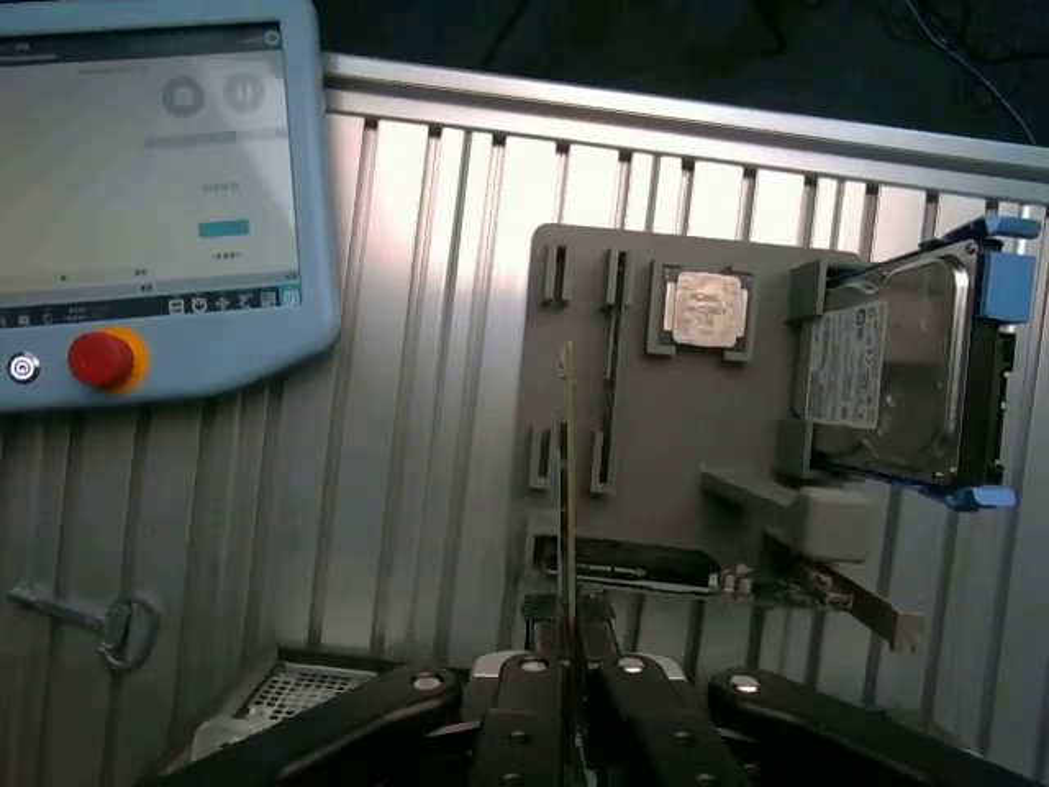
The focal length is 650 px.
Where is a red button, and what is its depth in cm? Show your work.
Location: (100, 356)
Opposite edges: (95, 386), (106, 333)
Apparent size = √((106 − 95)² + (386 − 333)²) = 54 px
Actual size ≈ 2.8 cm
Distance = focal length × actual size ÷ apparent size = 650 × 2.8 ÷ 54 = 33.7 cm
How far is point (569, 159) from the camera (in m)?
0.40
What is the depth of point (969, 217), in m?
0.41
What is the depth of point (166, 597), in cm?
39.5
